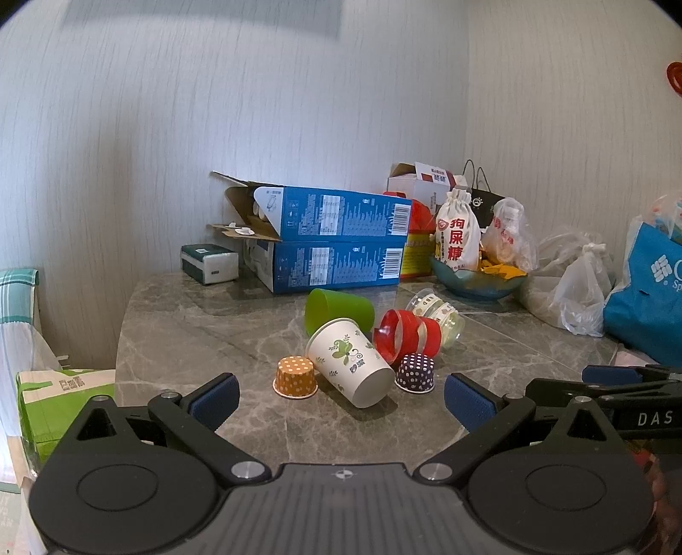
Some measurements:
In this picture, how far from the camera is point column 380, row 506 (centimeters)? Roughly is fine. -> Roughly 5 cm
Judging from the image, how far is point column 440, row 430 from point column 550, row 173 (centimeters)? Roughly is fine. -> Roughly 98 cm
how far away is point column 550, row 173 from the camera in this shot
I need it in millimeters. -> Roughly 826 mm
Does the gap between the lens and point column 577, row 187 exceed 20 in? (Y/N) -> Y
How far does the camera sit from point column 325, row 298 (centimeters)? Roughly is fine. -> Roughly 42 cm
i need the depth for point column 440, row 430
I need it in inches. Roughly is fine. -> Roughly 11 in
